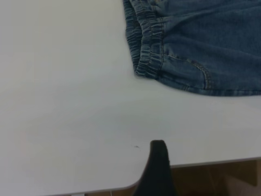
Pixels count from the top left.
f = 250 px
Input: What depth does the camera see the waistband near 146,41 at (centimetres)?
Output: 46
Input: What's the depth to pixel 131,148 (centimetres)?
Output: 39
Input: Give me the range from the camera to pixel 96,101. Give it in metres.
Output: 0.44
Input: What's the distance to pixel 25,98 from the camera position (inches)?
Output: 18
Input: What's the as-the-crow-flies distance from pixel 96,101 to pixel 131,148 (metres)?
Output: 0.11
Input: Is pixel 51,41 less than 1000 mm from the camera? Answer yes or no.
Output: yes
